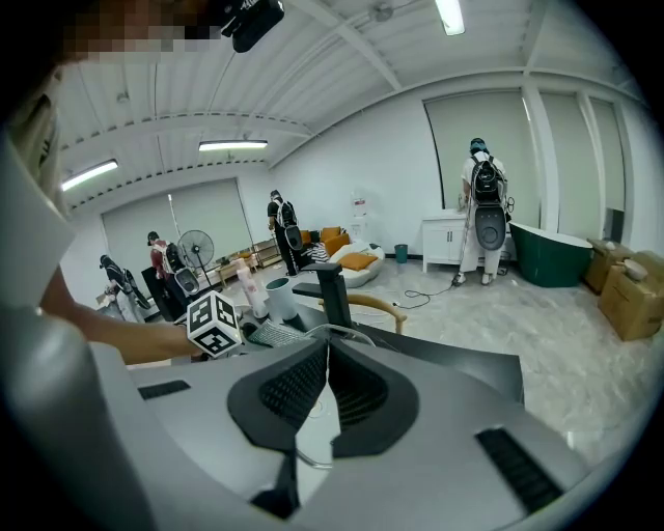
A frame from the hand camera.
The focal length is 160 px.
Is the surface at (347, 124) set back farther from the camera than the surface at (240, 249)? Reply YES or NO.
NO
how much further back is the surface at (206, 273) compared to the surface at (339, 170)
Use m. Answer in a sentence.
From the viewpoint, the surface at (206, 273) is farther than the surface at (339, 170) by approximately 0.53 meters.
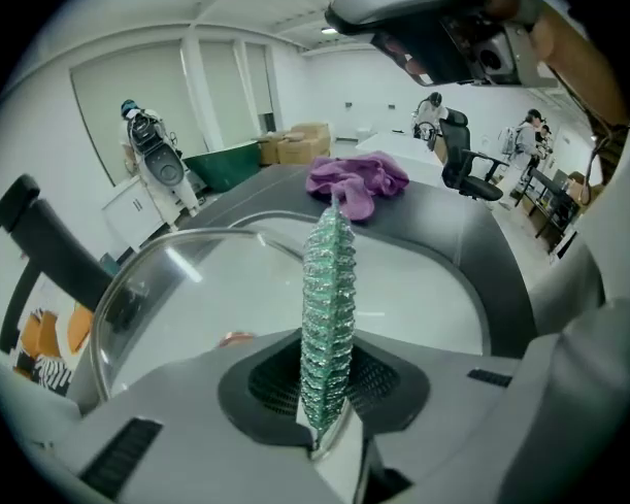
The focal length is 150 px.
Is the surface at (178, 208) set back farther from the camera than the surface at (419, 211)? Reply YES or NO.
YES
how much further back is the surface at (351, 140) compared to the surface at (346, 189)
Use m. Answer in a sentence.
From the viewpoint, the surface at (351, 140) is farther than the surface at (346, 189) by approximately 3.49 meters.
